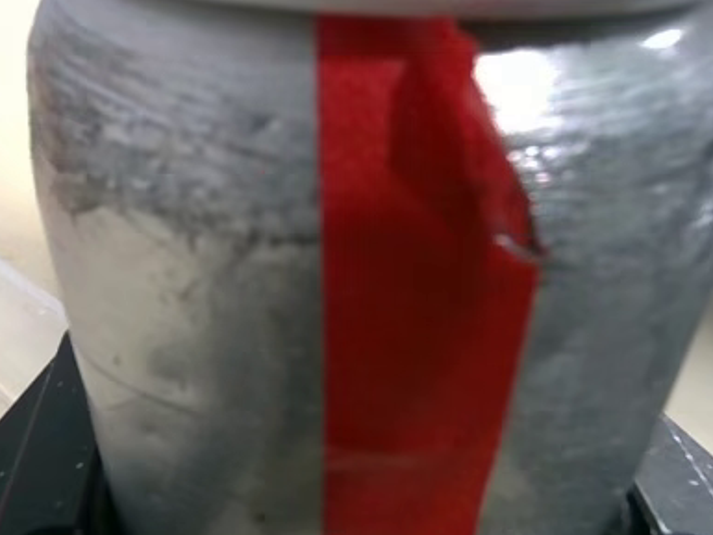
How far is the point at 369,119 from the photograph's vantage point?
0.047 meters

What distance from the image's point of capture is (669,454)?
0.070m

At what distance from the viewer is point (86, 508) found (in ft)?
0.191

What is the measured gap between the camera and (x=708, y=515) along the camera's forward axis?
0.211 ft

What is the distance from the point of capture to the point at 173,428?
0.054m

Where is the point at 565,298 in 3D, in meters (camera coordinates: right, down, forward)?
(0.015, 0.002, 0.054)

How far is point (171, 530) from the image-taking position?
5.8 cm

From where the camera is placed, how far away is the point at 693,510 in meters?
0.065

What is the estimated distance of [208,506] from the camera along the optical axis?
5.5cm

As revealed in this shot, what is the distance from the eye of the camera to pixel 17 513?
57 mm
